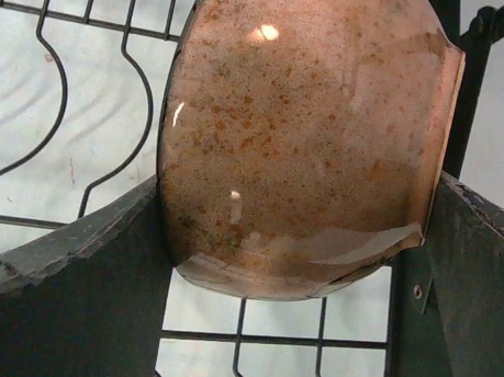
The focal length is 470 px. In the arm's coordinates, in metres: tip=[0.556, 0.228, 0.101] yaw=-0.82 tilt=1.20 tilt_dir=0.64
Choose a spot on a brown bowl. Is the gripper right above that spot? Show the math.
Brown bowl: at (316, 71)
Where the gripper would land: (300, 178)
Error right in the picture ≈ -0.008 m (measured in the arm's xy plane; from this camera angle, the point appears right of the landing spot)
Error up in the picture ≈ 0.016 m
Picture right, in the arm's axes = (cos(yaw), sin(yaw)) = (cos(-0.82), sin(-0.82)) = (0.682, -0.731)
Picture up, in the arm's axes = (-sin(yaw), cos(yaw)) = (0.731, 0.682)
Move = error right · picture right + error up · picture up = -0.008 · (0.682, -0.731) + 0.016 · (0.731, 0.682) = (0.006, 0.017) m
Goal = tip + move = (0.556, 0.228) + (0.006, 0.017) = (0.562, 0.245) m
Distance to move = √(0.006² + 0.017²) = 0.018 m
Lined up (within 0.02 m)? 0.018 < 0.02, so yes
